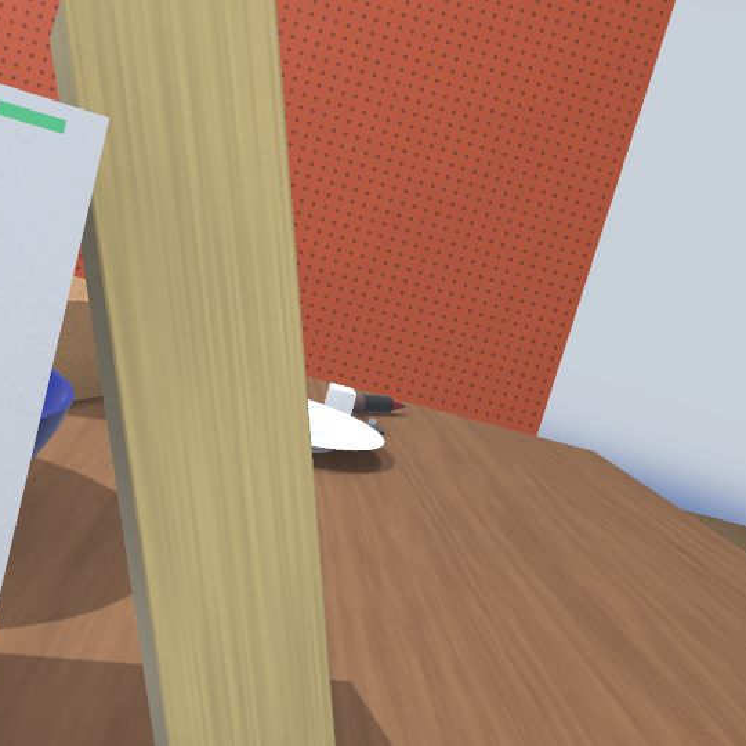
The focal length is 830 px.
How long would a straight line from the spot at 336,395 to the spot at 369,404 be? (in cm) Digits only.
5.1
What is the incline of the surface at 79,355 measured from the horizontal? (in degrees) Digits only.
90
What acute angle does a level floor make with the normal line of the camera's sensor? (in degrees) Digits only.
7
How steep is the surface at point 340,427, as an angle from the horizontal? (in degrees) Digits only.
19
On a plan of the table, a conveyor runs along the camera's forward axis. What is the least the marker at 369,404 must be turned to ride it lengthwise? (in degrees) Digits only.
36
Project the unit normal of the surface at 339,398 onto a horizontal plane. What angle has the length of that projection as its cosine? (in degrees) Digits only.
1
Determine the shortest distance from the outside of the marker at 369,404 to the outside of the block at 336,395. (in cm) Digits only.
1.0
